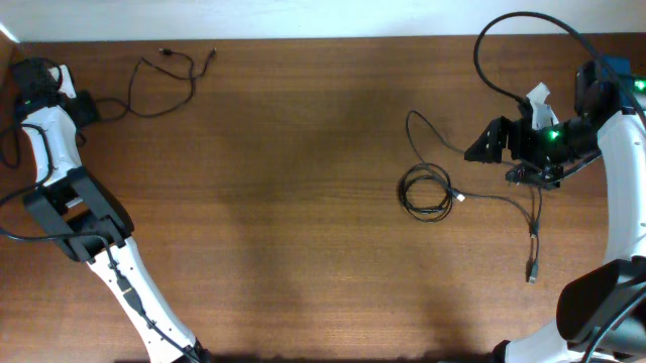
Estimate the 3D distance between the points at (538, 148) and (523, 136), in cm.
2.6
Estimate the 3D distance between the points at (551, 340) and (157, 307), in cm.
53.8
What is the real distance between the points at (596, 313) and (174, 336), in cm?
55.2
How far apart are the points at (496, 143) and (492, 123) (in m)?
0.04
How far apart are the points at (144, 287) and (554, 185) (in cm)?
63.7
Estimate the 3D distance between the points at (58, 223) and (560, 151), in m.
0.70
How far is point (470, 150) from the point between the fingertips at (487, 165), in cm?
5.3
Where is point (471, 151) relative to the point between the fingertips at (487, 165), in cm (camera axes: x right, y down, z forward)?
-3.6, -2.1, -3.4
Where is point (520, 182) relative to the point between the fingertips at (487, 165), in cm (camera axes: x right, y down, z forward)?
5.1, 2.6, -0.8
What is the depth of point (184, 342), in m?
0.69
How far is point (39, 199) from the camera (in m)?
0.62
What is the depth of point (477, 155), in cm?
70.1
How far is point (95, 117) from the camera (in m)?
0.94
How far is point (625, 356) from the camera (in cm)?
48.3
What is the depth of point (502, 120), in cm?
67.2
